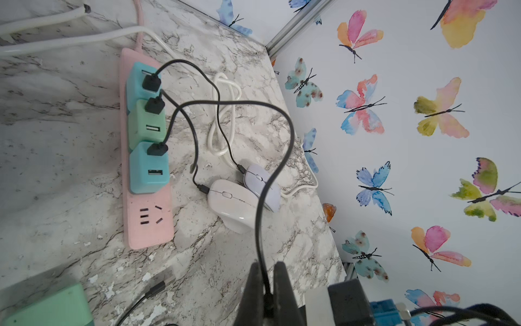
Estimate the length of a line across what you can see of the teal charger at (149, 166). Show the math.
True size ≈ 3.7 cm
Endpoints: (129, 168), (168, 166)
Apparent size = sqrt((168 - 129)^2 + (168 - 166)^2) = 39 px
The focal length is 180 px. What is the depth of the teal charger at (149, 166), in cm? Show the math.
Depth = focal length * true size / apparent size = 180 * 3.7 / 39 = 17.1 cm
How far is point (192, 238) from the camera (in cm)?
25.3
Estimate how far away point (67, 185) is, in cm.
17.9
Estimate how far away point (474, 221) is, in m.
0.420
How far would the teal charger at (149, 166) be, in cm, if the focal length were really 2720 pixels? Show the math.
Depth = focal length * true size / apparent size = 2720 * 3.7 / 39 = 258.1 cm
